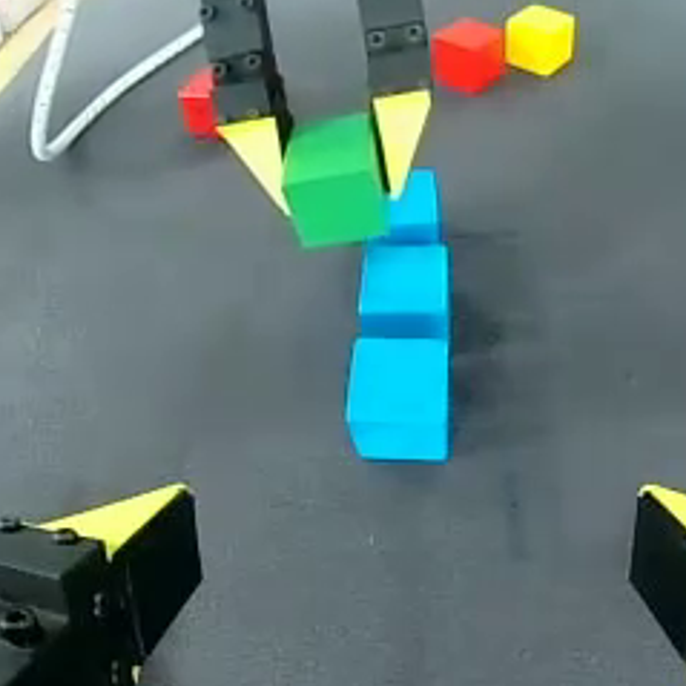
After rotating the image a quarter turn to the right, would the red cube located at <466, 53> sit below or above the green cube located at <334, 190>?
below

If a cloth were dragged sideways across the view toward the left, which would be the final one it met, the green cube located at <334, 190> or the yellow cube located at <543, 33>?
the green cube

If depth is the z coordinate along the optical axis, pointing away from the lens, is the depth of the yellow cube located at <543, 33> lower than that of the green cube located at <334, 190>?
no

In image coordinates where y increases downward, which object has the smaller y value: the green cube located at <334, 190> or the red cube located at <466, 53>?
the red cube

